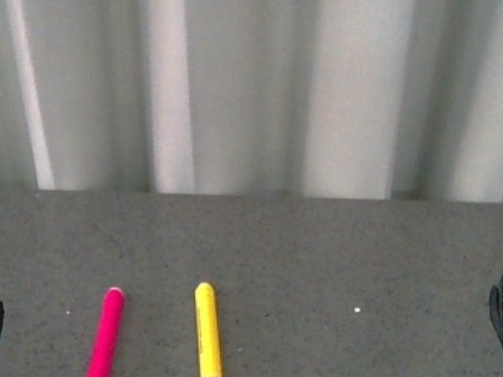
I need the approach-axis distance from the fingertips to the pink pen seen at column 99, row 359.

Approximately 23.0 cm.

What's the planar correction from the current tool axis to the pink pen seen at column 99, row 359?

It's 7.4 cm left and 28.4 cm down.

